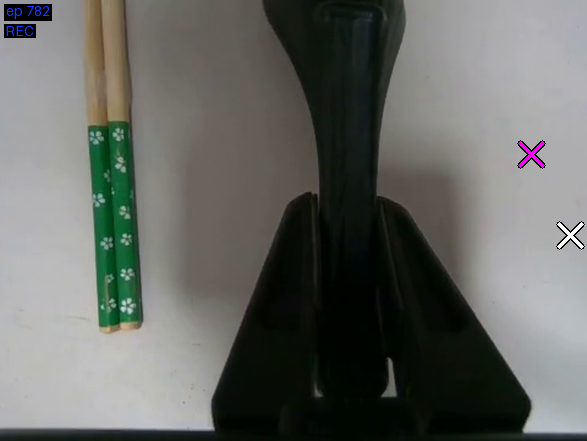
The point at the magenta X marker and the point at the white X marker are 3.3 cm apart.
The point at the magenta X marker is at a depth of 14.2 cm.
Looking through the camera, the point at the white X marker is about 14.1 cm away.
